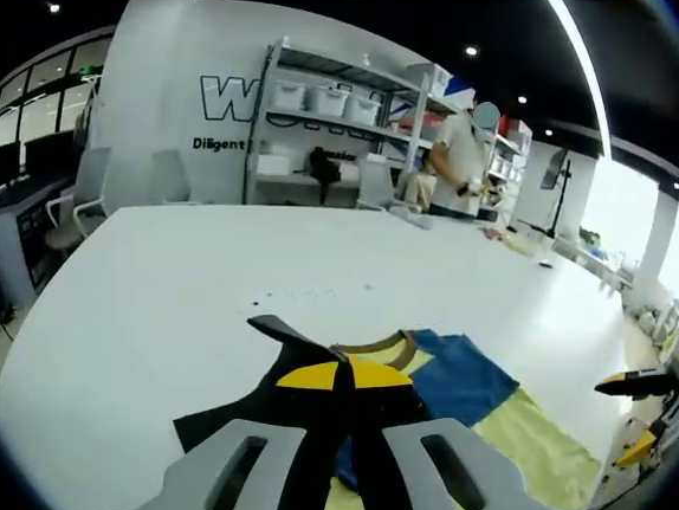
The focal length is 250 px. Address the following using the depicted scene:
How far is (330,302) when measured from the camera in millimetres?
441

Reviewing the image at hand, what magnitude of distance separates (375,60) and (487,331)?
9.994ft

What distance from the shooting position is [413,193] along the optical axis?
94.49 inches

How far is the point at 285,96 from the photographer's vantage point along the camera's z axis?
166.5 cm

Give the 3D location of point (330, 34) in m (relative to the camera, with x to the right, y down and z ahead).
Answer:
(-0.109, -2.350, 1.913)

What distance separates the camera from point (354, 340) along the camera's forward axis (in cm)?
36.0

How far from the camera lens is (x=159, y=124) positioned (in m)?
1.61

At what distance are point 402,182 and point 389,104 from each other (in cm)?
108.5

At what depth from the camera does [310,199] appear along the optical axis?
245.9 centimetres

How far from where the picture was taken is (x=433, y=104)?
2.36 m

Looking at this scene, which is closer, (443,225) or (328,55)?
(443,225)

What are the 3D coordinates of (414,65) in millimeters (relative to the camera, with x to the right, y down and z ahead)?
(895, -2268, 2281)

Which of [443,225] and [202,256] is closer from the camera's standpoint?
[202,256]

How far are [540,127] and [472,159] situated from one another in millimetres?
4921

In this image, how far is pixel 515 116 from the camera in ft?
11.76

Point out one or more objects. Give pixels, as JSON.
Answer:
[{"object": "dark grey sleeve", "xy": [297, 339]}]

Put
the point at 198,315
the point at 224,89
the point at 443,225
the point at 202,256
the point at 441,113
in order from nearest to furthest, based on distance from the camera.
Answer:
the point at 198,315 → the point at 202,256 → the point at 443,225 → the point at 224,89 → the point at 441,113

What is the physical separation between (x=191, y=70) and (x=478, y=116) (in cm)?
243.3
